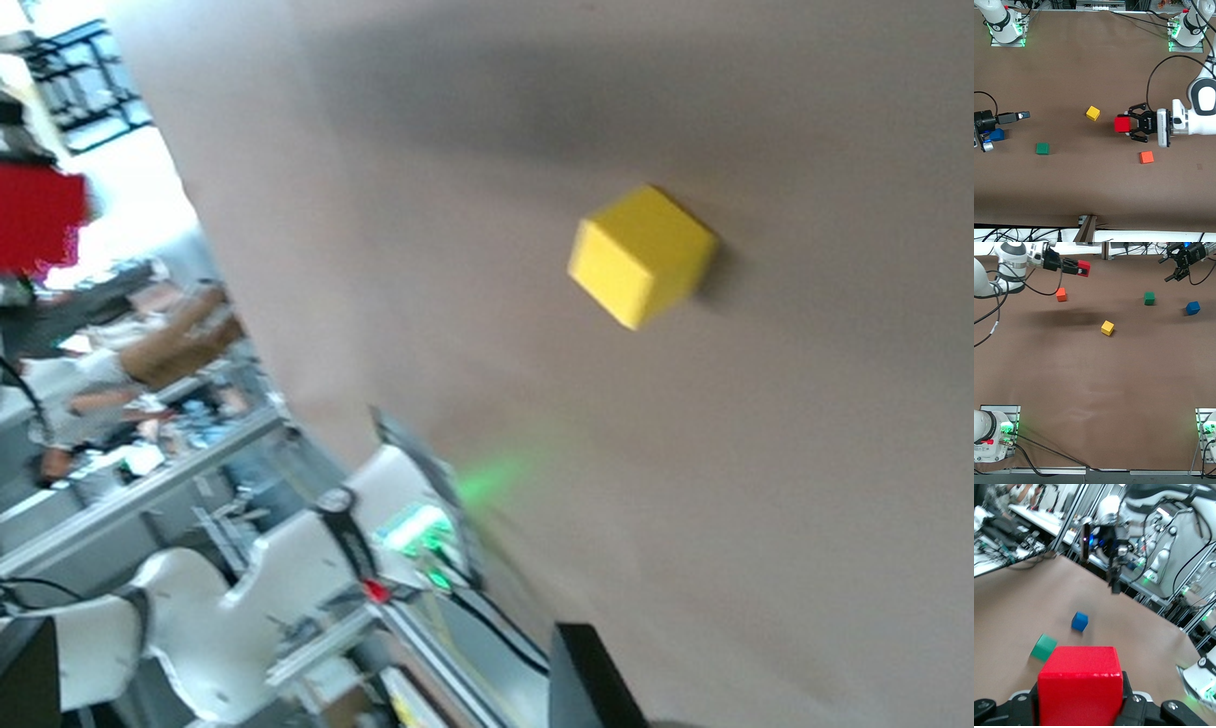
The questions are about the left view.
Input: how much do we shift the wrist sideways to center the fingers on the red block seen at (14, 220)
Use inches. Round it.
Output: Just about 6 in left.
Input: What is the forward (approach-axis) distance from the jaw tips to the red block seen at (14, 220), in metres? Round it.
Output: It's 0.26 m.
